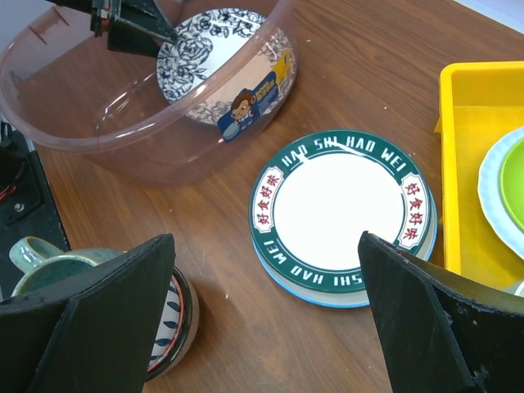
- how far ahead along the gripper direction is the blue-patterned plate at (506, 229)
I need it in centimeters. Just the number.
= 9.7
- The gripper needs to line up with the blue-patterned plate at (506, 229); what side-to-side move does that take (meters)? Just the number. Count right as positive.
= 0.234
